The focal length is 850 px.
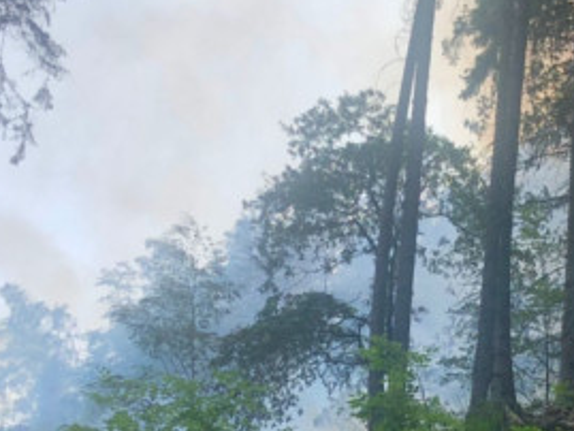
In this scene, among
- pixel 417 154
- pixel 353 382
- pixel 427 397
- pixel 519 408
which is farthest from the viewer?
pixel 353 382

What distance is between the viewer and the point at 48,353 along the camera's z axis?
55003mm

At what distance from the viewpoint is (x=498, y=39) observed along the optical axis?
17213mm

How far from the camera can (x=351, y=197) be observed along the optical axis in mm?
21313

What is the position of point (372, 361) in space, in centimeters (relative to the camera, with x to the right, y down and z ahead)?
(84, 139, 809)

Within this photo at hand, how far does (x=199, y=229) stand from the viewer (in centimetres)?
2870

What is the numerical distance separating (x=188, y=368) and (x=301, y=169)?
7788mm

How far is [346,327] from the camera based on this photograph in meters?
19.9

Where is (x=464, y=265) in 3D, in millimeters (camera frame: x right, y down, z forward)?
(4661, 1318, 21802)

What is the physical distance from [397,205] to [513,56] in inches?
274

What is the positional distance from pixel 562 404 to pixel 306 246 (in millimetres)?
10590

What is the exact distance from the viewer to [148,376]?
8.44 meters

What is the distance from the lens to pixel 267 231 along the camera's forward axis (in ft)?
72.6

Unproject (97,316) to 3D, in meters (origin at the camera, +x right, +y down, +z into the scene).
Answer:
(-10.17, 5.72, 50.62)

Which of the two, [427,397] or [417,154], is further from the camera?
[417,154]

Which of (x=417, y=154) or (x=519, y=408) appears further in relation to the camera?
(x=417, y=154)

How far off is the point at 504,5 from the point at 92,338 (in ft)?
129

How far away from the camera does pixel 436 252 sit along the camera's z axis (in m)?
21.7

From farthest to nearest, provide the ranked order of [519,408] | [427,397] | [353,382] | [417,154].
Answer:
[353,382] → [417,154] → [519,408] → [427,397]

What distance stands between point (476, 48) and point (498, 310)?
274 inches

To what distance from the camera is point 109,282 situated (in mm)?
41523

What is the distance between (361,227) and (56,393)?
1473 inches
